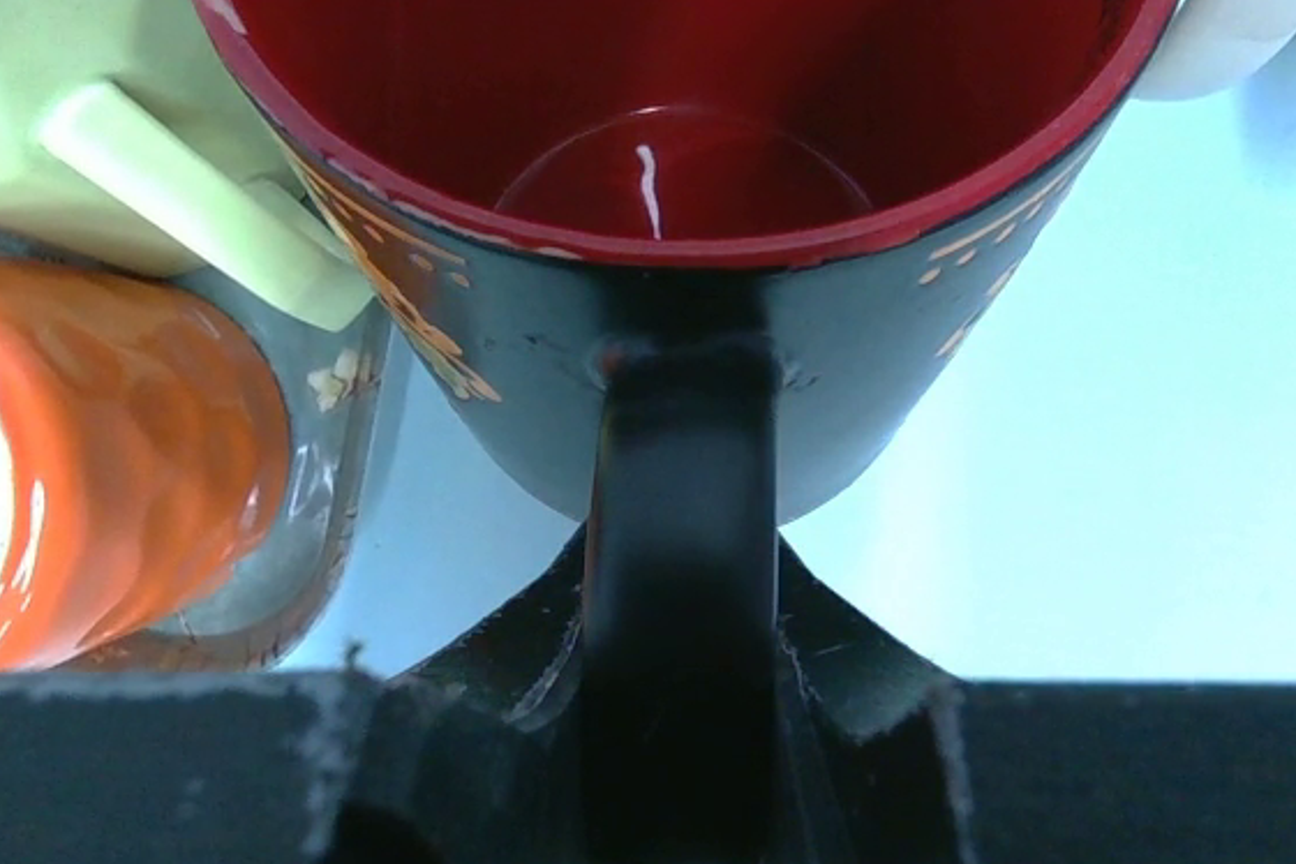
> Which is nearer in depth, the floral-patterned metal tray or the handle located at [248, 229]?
The handle, by the look of it.
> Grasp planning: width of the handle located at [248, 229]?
Just about 1.5 centimetres.
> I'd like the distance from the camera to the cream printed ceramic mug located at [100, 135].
14.7 centimetres, roughly.
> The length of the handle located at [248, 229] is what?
Roughly 6.7 centimetres at its longest.
